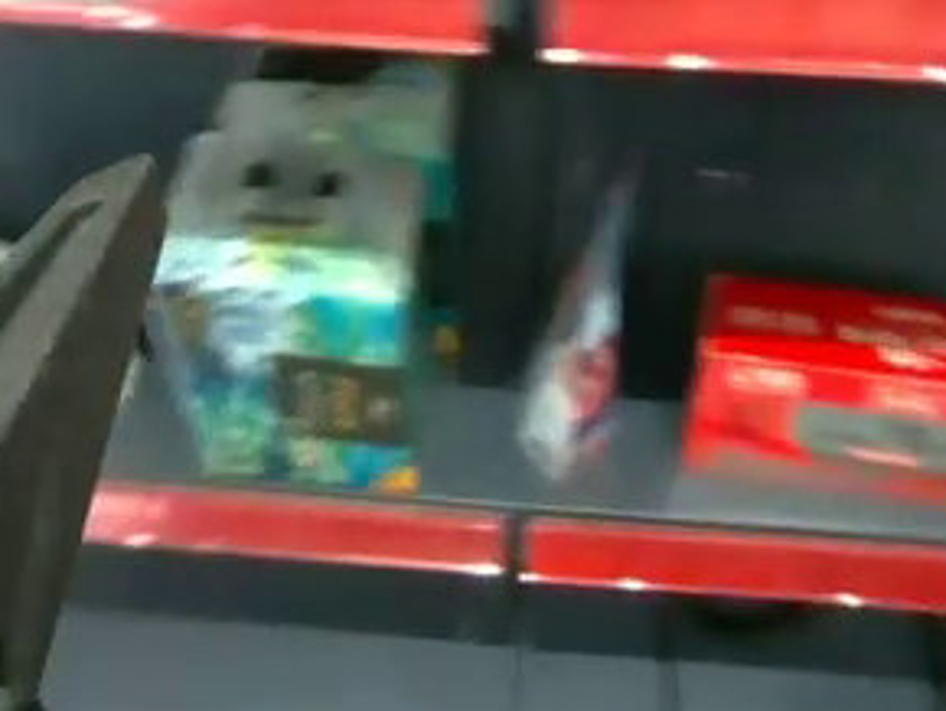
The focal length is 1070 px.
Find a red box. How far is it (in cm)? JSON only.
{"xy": [875, 399], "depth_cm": 62.1}
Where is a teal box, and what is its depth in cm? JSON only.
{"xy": [285, 314], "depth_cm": 55.1}
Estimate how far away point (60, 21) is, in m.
0.40
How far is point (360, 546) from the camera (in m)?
0.68
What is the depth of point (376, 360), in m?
0.57
